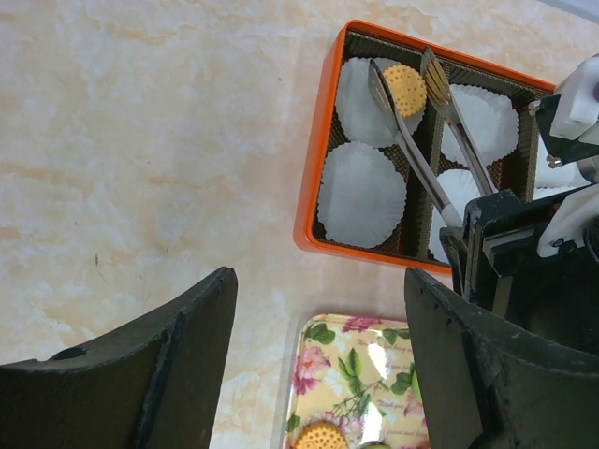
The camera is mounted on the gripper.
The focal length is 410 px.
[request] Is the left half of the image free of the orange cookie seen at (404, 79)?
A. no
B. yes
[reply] B.
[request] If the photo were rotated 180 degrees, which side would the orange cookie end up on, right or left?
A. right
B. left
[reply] B.
